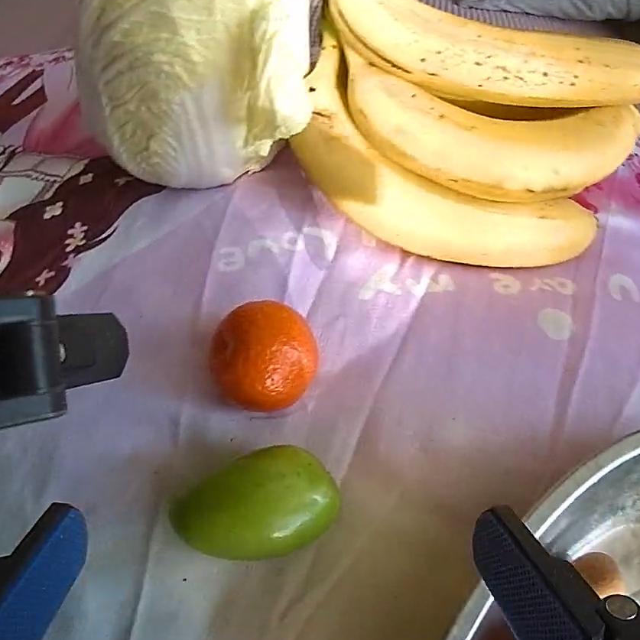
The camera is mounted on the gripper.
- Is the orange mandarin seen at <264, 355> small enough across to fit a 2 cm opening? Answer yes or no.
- No
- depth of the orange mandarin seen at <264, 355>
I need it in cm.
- Around 15.6 cm
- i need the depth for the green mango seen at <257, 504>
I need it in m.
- Around 0.137 m
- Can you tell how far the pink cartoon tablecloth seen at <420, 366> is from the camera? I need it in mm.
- Around 181 mm
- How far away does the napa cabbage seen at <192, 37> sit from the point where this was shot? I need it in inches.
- Around 5.4 in
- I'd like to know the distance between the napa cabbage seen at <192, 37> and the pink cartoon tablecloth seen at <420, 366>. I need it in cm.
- Around 15.5 cm
